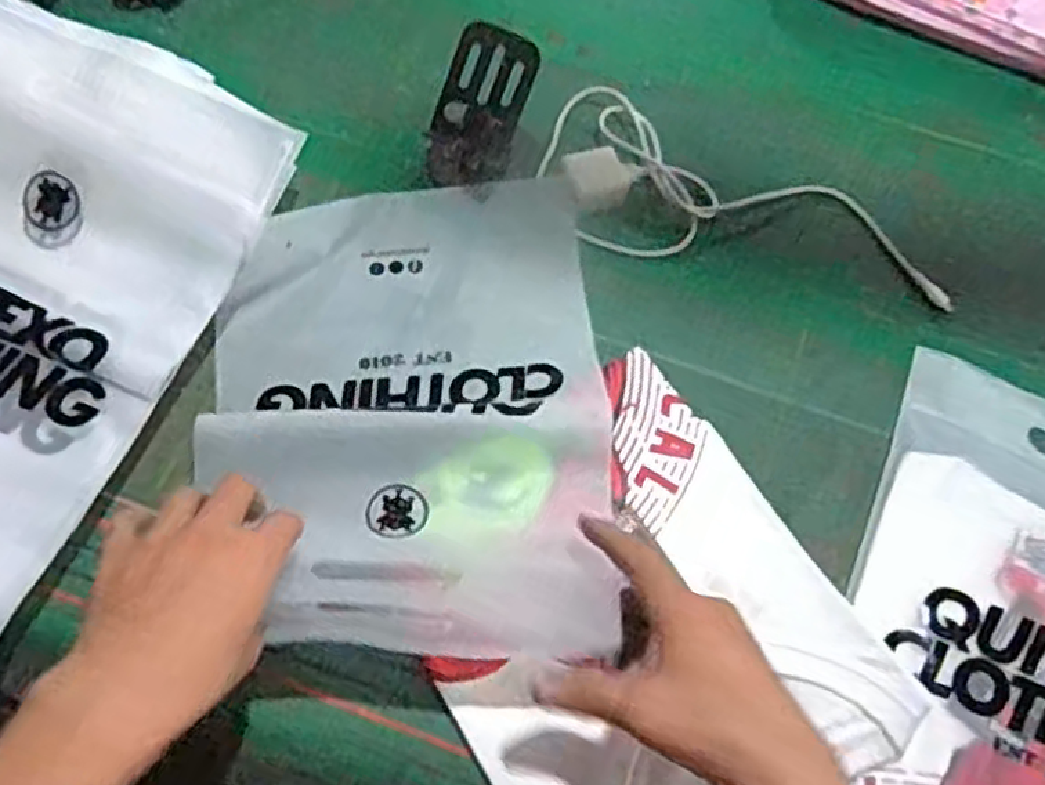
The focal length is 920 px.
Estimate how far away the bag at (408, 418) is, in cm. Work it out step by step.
Opposite edges: (411, 190), (414, 655)
Actual size ≈ 29.0 cm
Apparent size = √((414 − 411)² + (655 − 190)²) = 465 px
Depth = focal length × actual size ÷ apparent size = 920 × 29.0 ÷ 465 = 57.4 cm
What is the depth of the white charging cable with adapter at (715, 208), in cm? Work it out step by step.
Opposite edges: (551, 130), (954, 309)
Actual size ≈ 31.7 cm
Apparent size = √((954 − 551)² + (309 − 130)²) = 441 px
Depth = focal length × actual size ÷ apparent size = 920 × 31.7 ÷ 441 = 66.1 cm
